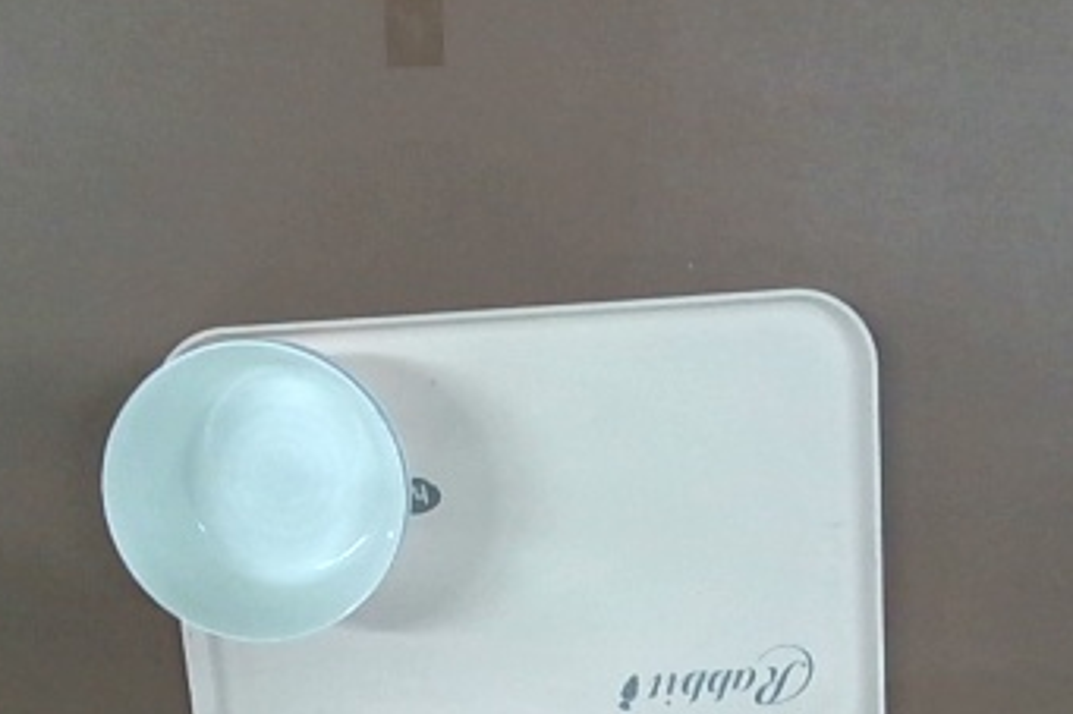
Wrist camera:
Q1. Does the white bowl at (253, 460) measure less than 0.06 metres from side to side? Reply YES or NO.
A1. NO.

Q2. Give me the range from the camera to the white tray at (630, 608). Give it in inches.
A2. 21.3 inches.

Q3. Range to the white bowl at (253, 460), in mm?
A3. 520 millimetres.

